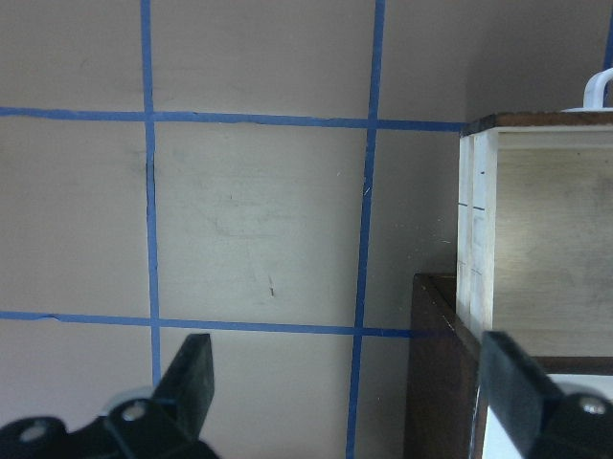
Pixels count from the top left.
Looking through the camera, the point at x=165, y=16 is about 46.3 centimeters away.
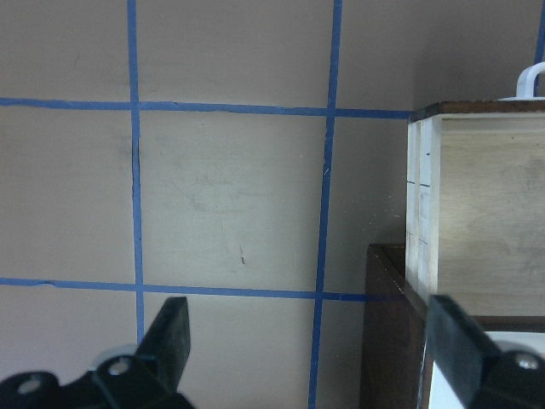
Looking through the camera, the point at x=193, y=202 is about 50.8 centimeters away.
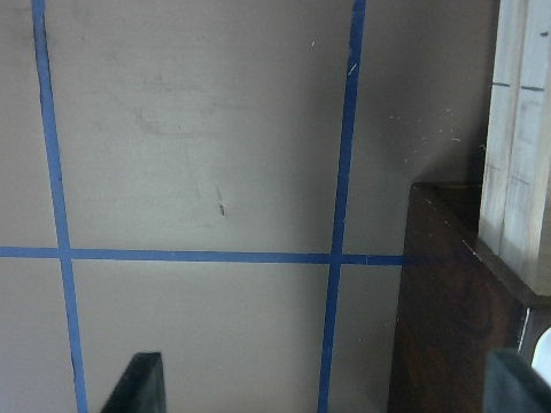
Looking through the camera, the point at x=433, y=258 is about 40.0 centimeters away.
